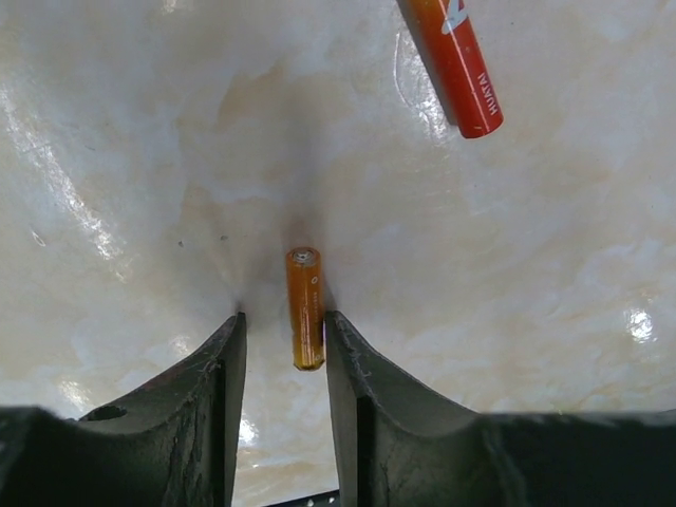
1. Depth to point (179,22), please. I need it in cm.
around 9.9cm
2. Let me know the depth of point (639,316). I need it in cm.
around 16.8cm
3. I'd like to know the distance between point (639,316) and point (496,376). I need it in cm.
around 5.2cm
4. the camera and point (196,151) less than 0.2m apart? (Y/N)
Y
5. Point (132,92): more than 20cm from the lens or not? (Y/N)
N
